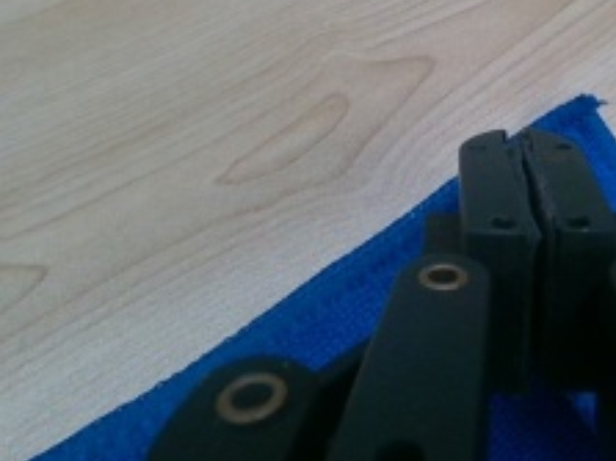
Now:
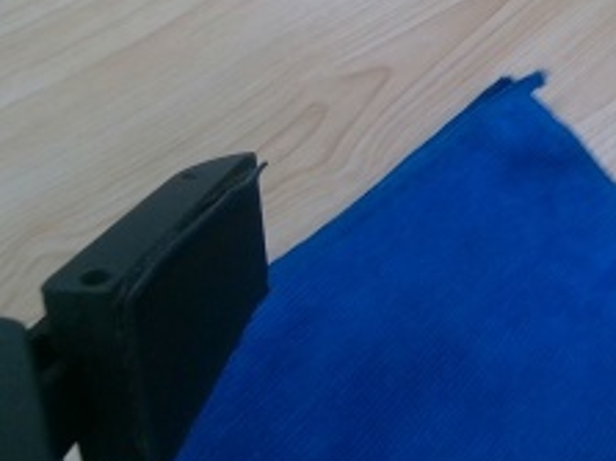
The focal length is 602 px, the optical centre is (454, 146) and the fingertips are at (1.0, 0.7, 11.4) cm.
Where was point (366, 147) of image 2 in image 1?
[395, 161]
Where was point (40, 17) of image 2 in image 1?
out of view
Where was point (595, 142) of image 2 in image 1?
out of view
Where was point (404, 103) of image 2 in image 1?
[449, 108]
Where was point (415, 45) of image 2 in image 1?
[470, 32]
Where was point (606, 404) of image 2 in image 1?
out of view
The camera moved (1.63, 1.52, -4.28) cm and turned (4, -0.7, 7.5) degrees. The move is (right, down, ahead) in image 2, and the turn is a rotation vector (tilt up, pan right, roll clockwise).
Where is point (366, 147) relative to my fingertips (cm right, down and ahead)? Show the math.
Same point in image 1: (395, 161)
Lens distortion: small
With the camera's turn undone = (395, 161) rotated by (-4, 0.7, -7.5) degrees = (407, 210)
Parallax in y = 210 - 147 = 63 px
Pixels from centre = 210 - 146 = 64 px
Depth = (focal length × move down - pixels from centre × move ahead) / parallax = (602 × 1.52 - 64 × (-4.28)) / 63 = (915.04 - (-273.92)) / 63 = 1188.96 / 63 = 18.9 cm
Right of the camera = (x - centre x) × depth / focal length = (366 - 454) × 18.9 / 602 = -2.8 cm
Down from the camera = (y - centre y) × depth / focal length = (147 - 146) × 18.9 / 602 = 0.0 cm
Offset = (right, down, depth) - fingertips = (-2.8, 0.0, 18.9) - (1.0, 0.7, 11.4) = (-3.8, -0.7, 7.5) cm
Between the fingers? no
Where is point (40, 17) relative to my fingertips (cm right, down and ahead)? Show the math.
Same point in image 1: out of view, so can't triangulate
Depth by eye ≈ 20.2 cm
Right of the camera ≈ -14.1 cm
Down from the camera ≈ -4.4 cm
Offset = (right, down, depth) - fingertips = (-14.1, -4.4, 20.2) - (1.0, 0.7, 11.4) = (-15.1, -5.1, 8.8) cm
Between the fingers? no
